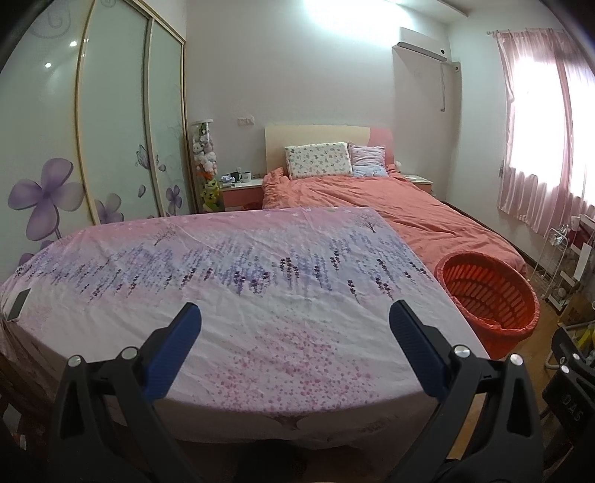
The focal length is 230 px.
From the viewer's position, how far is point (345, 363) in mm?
235

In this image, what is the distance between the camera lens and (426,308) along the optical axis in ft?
0.993

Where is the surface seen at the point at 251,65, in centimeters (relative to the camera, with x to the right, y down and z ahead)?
(-48.8, -189.6, 186.6)

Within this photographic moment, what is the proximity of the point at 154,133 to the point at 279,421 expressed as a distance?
197.0cm

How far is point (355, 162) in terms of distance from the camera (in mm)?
2264

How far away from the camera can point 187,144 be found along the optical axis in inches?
82.77

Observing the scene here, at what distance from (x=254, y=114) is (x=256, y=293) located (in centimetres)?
232.5

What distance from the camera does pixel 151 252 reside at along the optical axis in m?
0.472

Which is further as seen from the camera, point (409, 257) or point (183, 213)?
point (183, 213)

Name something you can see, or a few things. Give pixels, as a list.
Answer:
- dark phone [18, 305]

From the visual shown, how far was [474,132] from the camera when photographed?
2040mm

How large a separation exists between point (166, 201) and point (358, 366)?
1.957 meters

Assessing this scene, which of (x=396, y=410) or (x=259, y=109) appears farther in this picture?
(x=259, y=109)

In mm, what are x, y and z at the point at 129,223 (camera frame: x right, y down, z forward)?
(-605, -69, 662)

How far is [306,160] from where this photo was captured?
217.0cm

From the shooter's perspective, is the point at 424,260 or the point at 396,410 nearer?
the point at 396,410

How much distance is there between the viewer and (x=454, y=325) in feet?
0.861

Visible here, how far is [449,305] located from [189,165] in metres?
2.559
